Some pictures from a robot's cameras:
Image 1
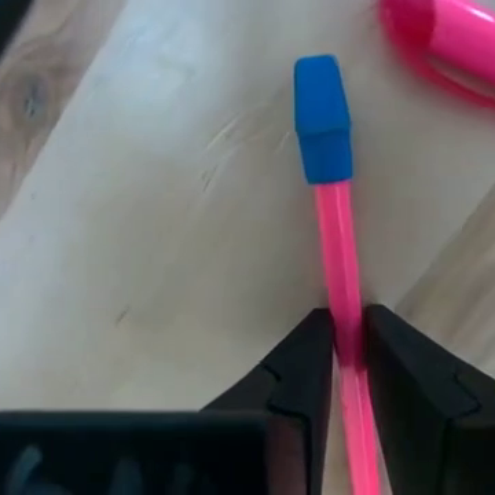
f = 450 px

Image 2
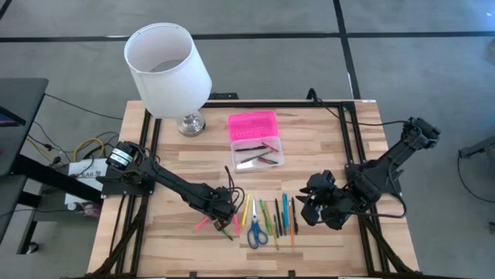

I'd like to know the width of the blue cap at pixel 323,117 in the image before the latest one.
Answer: 0.011 m
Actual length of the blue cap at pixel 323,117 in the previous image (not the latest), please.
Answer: 0.024 m
